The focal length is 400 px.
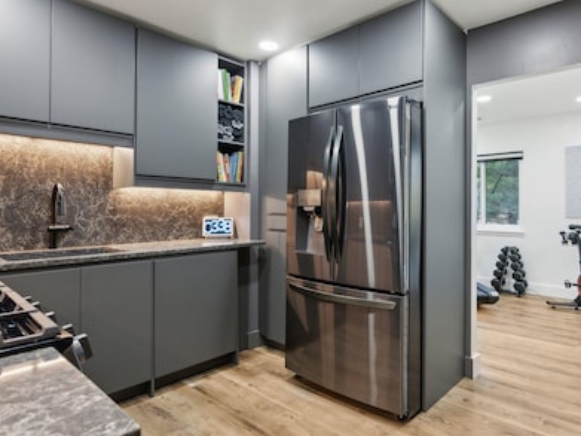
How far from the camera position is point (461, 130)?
2619 mm

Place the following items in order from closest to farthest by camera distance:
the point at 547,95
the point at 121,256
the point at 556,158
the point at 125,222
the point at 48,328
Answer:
1. the point at 48,328
2. the point at 121,256
3. the point at 125,222
4. the point at 547,95
5. the point at 556,158

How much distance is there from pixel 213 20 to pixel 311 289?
191 cm

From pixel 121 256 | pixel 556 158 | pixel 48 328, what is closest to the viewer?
pixel 48 328

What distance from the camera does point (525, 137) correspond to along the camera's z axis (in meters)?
5.20

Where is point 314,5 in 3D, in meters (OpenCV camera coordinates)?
(0.16, -1.33, 2.44)

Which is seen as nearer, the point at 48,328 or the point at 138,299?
the point at 48,328

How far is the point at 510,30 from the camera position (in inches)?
97.1

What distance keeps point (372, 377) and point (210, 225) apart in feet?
5.97

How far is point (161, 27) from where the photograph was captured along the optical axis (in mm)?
2823

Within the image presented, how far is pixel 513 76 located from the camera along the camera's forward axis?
2.46m

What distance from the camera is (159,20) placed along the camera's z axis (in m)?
2.71

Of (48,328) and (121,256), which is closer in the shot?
(48,328)

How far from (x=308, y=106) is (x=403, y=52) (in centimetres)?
84

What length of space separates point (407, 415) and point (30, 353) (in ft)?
6.51

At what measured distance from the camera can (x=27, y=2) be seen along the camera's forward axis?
232 centimetres

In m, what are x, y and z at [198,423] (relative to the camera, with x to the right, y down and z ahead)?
(-0.49, 1.13, 2.24)

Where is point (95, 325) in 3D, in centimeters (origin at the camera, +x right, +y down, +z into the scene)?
(-107, 59, 231)

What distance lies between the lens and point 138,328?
8.17 feet

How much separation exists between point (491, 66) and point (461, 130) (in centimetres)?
46

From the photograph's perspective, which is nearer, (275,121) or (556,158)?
(275,121)

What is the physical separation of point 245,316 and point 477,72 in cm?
255

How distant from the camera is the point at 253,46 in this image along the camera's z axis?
309cm
